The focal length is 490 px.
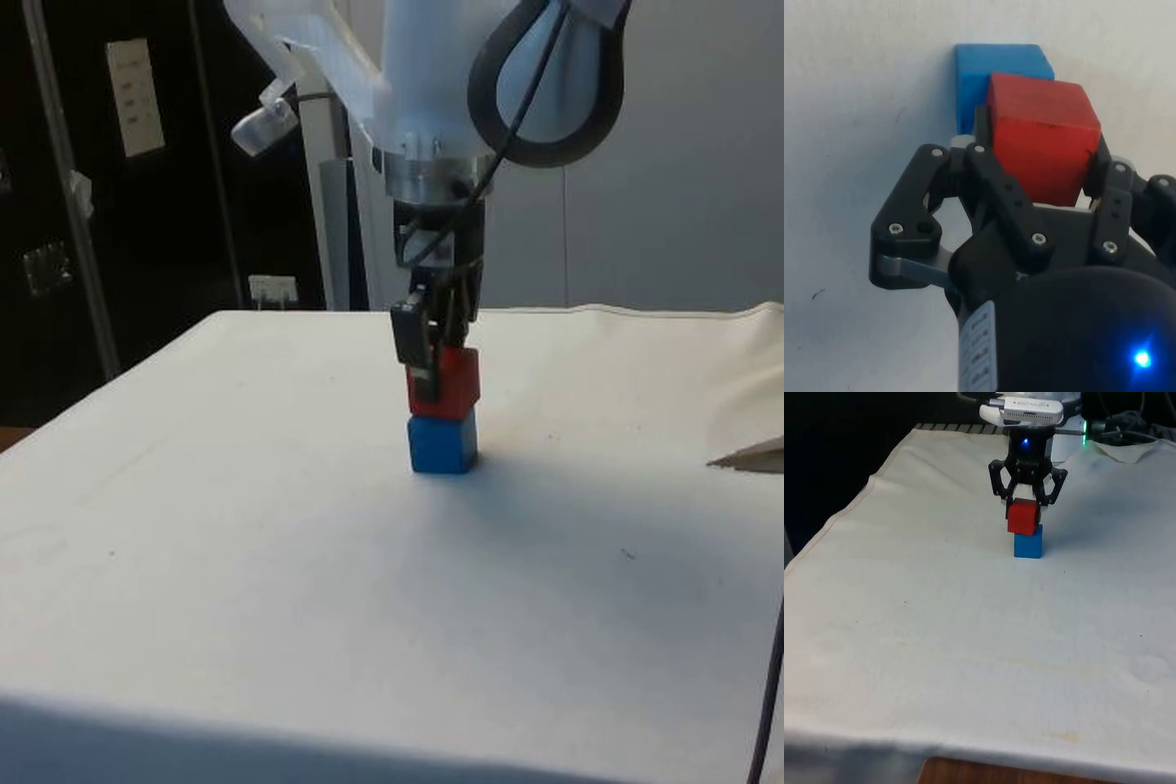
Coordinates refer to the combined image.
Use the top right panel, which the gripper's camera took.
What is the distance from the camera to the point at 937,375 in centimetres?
47.7

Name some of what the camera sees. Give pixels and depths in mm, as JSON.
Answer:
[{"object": "blue cube", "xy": [995, 68], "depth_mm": 265}, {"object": "red cube", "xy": [1042, 146], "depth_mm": 213}]

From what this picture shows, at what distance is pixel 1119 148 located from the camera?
1.156 feet

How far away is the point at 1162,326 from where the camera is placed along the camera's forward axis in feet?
0.361

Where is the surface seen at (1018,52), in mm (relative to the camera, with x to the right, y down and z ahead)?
(22, -83, 289)

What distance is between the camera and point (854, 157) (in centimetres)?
33.4

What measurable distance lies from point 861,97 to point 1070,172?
15.4 cm

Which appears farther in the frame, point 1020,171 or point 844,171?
point 844,171

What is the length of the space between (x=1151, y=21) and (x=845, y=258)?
0.883ft

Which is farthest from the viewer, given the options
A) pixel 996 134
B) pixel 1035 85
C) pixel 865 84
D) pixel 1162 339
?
pixel 865 84

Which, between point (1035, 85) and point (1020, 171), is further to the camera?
point (1035, 85)

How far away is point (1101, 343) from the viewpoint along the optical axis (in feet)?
0.340

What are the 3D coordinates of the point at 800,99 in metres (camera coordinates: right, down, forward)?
(-0.110, -0.059, 0.307)

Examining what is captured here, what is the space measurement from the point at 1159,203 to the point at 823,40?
0.209 m

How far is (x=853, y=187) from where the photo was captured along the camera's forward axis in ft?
1.139

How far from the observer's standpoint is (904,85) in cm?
30.9

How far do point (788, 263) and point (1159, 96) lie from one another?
0.964 feet

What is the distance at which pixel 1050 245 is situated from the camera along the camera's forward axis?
0.137 meters
